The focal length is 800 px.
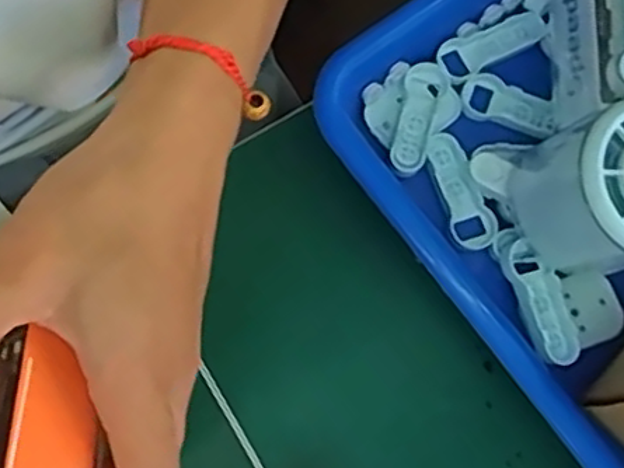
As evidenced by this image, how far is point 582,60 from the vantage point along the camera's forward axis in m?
0.314

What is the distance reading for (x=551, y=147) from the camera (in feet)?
1.150

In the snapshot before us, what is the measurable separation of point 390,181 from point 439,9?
0.079 metres

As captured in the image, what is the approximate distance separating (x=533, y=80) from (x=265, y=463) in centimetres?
20.0

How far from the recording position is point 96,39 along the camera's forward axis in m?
0.288

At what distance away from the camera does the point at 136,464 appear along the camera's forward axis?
22.5 cm

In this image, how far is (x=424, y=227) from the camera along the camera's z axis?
0.324 meters

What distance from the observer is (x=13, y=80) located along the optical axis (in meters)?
0.275

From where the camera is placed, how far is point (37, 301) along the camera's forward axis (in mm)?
215

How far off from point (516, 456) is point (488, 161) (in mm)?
119

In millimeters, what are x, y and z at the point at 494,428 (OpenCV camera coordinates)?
(72, 78, 340)

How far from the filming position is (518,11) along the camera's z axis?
365mm

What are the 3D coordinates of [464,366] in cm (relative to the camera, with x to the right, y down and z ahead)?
(6.1, 5.4, 34.2)

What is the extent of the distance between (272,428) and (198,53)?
161 mm

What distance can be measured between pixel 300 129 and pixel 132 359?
0.473ft

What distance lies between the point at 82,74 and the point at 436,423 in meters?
0.200

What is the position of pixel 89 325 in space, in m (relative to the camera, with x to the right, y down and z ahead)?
(-0.063, 0.026, 0.219)

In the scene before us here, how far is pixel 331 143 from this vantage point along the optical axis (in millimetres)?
326
